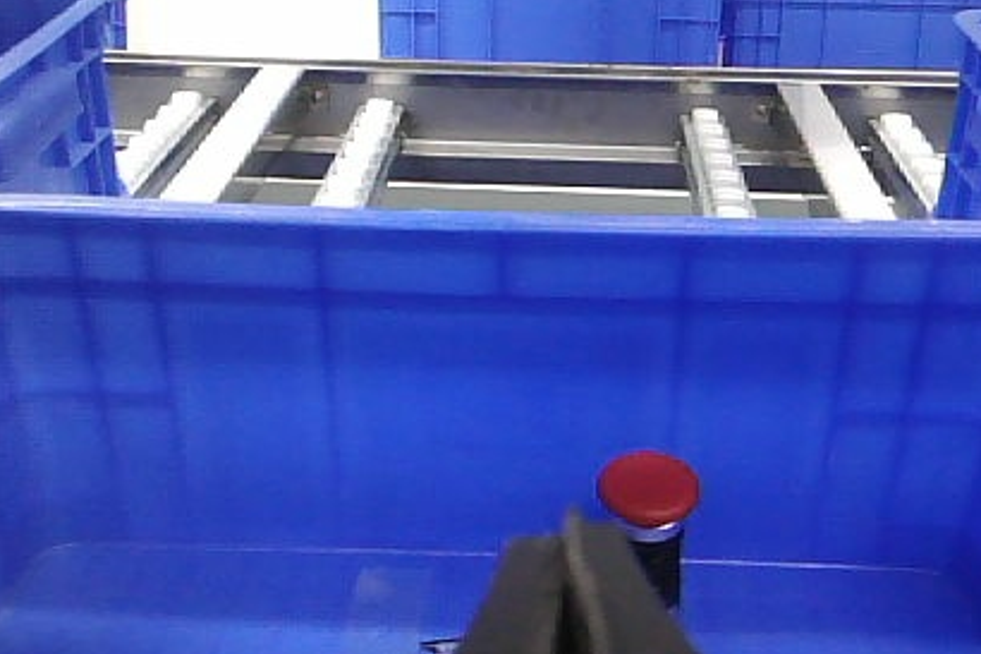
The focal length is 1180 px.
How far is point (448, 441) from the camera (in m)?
0.481
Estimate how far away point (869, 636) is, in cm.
47.4
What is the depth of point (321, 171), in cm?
103.9
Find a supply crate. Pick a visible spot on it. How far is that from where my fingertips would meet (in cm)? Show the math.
Where the fingertips would meet: at (573, 622), depth: about 11.7 cm
Supply crate: at (472, 3), depth: about 142.7 cm
Ahead = object depth - fingertip depth = 142.7 - 11.7 = 131.0 cm
Right of the fingertips: about -8.8 cm
Down from the fingertips: about -38.8 cm
Distance = sqrt(ahead^2 + right^2 + down^2) = sqrt(131.0^2 + (-8.8)^2 + (-38.8)^2) = 136.9 cm
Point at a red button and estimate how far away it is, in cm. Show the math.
Pixel: (649, 487)
Edges: (599, 489), (699, 489)
Apparent size = 699 - 599 = 100 px
Actual size: about 3.7 cm
Depth = focal length * actual size / apparent size = 1180 * 3.7 / 100 = 43.7 cm
